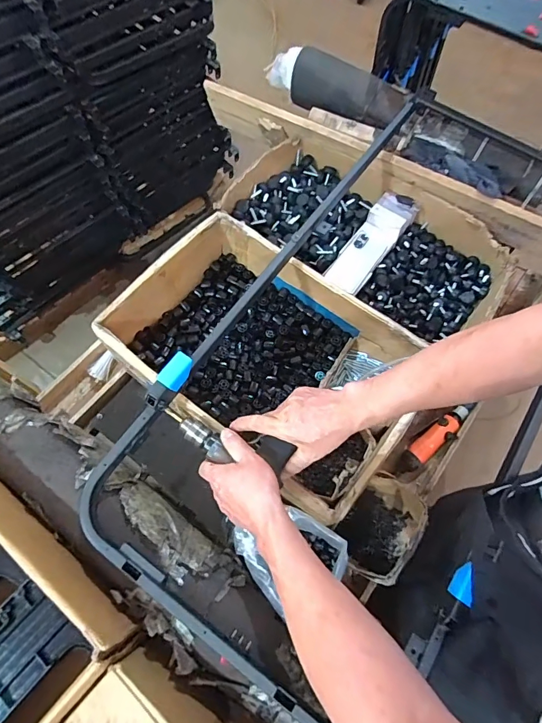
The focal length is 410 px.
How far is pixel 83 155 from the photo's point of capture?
1263 mm

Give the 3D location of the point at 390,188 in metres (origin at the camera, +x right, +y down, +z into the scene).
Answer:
(0.269, -0.389, 0.927)

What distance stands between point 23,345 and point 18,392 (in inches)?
39.03

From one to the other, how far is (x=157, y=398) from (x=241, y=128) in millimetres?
794

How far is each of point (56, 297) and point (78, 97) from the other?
29.37 inches

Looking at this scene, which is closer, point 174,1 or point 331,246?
point 331,246

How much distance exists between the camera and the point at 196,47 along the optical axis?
1.301 meters

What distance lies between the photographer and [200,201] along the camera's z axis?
1.725m

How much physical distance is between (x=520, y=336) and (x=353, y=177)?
21.20 inches

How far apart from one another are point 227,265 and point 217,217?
5.07 inches

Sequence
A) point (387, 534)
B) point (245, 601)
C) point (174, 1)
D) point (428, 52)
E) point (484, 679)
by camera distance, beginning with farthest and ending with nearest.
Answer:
point (174, 1) → point (428, 52) → point (387, 534) → point (245, 601) → point (484, 679)

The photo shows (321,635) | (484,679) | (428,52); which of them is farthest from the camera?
(428,52)

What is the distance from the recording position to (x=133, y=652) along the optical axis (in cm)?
54.5

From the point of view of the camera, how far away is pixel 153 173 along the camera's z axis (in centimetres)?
171.2

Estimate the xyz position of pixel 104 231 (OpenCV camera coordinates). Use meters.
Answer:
(-0.631, -0.493, 1.564)

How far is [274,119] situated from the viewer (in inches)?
37.07

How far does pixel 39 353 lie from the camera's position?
1.586 metres

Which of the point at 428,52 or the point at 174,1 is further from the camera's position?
the point at 174,1

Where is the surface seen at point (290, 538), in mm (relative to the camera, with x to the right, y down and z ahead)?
(22, 203, 475)

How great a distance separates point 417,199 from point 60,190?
112.7 cm

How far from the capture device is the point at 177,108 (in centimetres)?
151.8

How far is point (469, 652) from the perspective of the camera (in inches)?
18.96

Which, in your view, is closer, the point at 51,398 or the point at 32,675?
the point at 32,675
